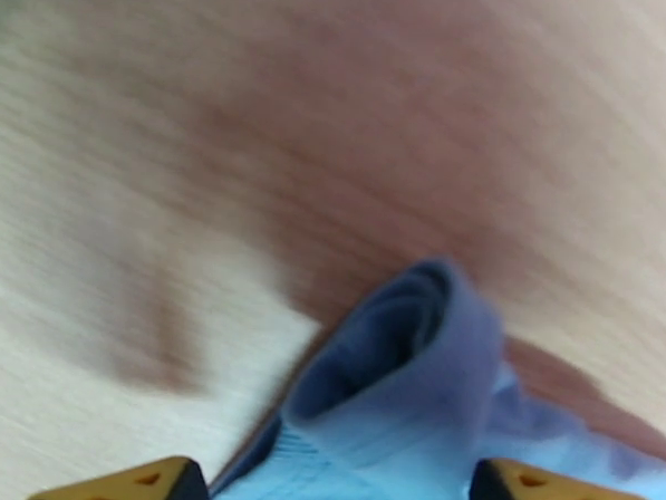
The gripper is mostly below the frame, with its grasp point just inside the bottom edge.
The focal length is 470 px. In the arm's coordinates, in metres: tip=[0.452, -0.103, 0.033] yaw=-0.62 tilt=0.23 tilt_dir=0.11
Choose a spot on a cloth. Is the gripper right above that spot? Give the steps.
Cloth: pixel (348, 489)
Going straight down, the gripper lands at: (326, 417)
Error right in the image: about 0.005 m
Error up in the image: about -0.025 m
Image right, in the arm's axes = (cos(yaw), sin(yaw)) = (cos(-0.62), sin(-0.62)) = (0.814, -0.581)
Image up, in the arm's axes = (-sin(yaw), cos(yaw)) = (0.581, 0.814)
Move = error right * image right + error up * image up = 0.005 * (0.814, -0.581) + (-0.025) * (0.581, 0.814) = (-0.010, -0.023) m
Target = tip + move = (0.452, -0.103) + (-0.010, -0.023) = (0.442, -0.126) m
Length of the move = sqrt((-0.010)^2 + (-0.023)^2) = 0.025 m
Lined up (within 0.02 m)? 0.025 >= 0.02, so no
